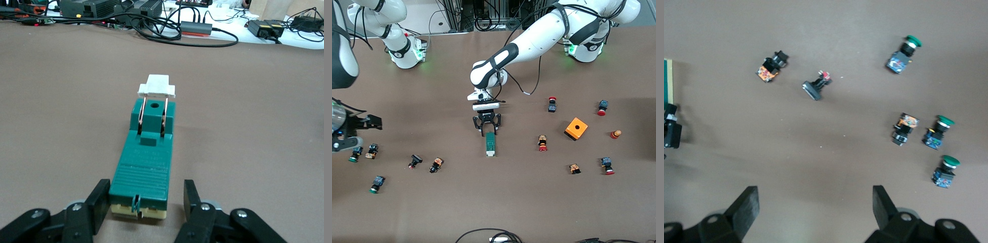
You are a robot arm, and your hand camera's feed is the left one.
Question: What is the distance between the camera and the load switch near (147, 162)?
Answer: Close to 16.2 cm.

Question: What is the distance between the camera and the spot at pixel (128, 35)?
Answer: Close to 53.5 cm.

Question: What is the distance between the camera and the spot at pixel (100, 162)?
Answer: Close to 19.7 cm.

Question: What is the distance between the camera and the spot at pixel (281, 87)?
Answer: Close to 34.6 cm.

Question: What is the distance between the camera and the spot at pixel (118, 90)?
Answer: Close to 30.8 cm.

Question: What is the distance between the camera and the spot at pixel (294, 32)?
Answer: Close to 68.6 cm.

